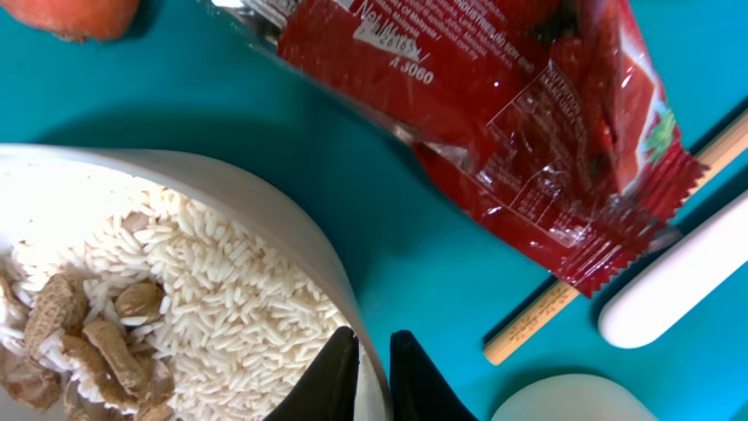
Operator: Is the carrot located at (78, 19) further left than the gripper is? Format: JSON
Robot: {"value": true}
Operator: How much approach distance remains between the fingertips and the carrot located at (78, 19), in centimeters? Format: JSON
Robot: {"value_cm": 1.0}
